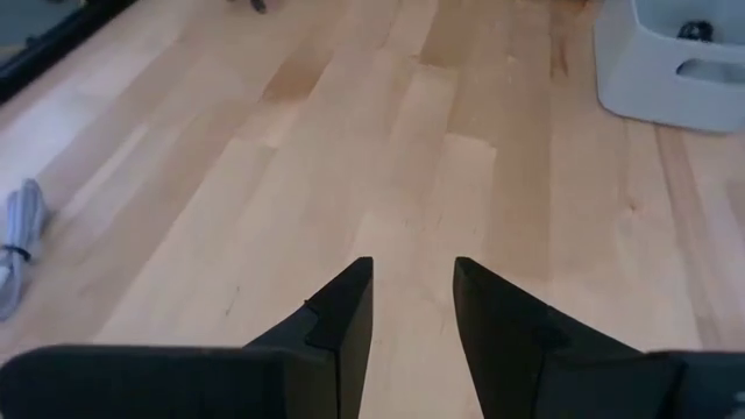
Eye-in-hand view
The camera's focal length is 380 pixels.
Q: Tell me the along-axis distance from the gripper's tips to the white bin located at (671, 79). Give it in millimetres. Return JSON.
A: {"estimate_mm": 237}
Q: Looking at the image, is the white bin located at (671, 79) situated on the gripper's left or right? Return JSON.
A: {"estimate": "right"}
